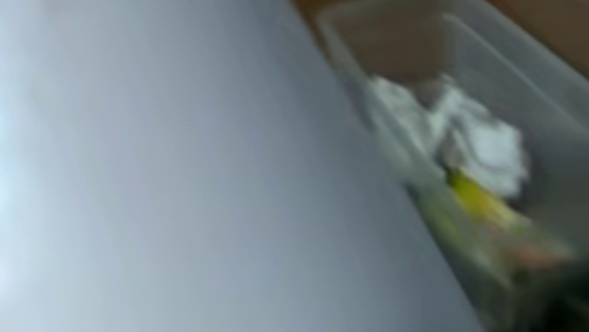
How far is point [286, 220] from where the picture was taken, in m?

Somewhere near 0.066 meters.

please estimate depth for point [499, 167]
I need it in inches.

That's 22.1 inches.

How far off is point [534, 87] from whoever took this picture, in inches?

Close to 22.6 inches.

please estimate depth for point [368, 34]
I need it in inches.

About 26.5 inches from the camera.

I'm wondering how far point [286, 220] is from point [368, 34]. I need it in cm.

62.4 centimeters or so.

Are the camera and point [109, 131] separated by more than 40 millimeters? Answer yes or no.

Yes

